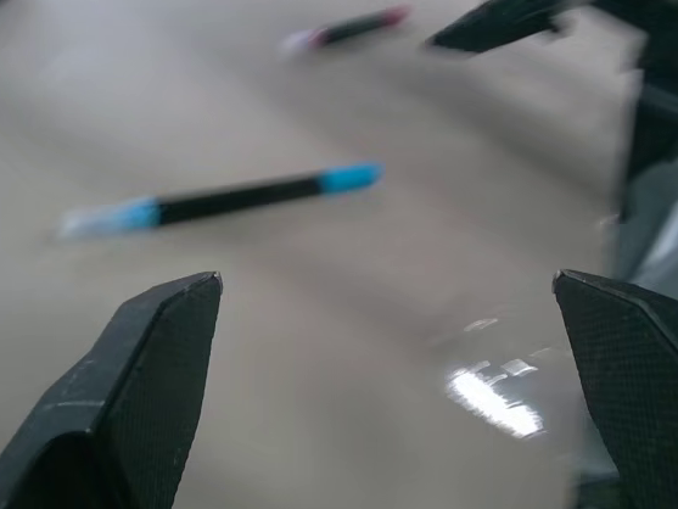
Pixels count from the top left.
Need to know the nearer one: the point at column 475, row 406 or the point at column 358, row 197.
point at column 475, row 406
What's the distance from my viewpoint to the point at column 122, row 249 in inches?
6.8
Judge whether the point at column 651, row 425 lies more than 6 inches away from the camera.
No
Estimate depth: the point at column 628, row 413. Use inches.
2.9
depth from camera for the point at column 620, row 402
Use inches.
2.9
